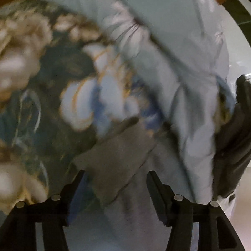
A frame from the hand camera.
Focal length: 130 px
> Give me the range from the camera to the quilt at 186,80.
roughly 8.1 inches
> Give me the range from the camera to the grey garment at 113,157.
roughly 6.6 inches
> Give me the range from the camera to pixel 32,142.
roughly 4.4 inches
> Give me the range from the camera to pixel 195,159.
roughly 9.8 inches
